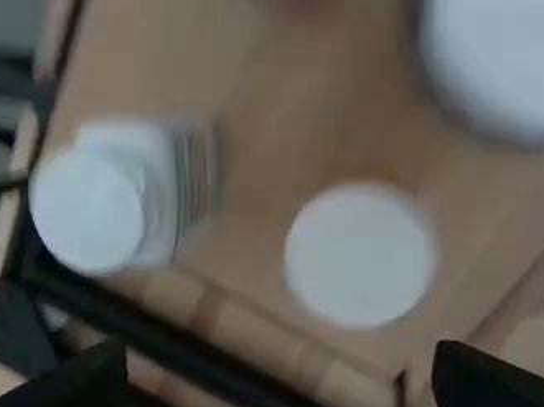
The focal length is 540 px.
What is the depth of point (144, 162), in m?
0.162
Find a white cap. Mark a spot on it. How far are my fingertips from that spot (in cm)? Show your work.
Where the fingertips would meet: at (292, 368), depth ≈ 11.0 cm
White cap: at (361, 252), depth ≈ 15.6 cm
Ahead = object depth - fingertip depth = 15.6 - 11.0 = 4.6 cm
Right of the fingertips ≈ 2.5 cm
Down from the fingertips ≈ -2.6 cm
Total distance = √(ahead² + right² + down²) = √(4.6² + 2.5² + (-2.6)²) = 5.8 cm
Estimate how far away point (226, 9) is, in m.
0.205
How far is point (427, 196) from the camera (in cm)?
21.0
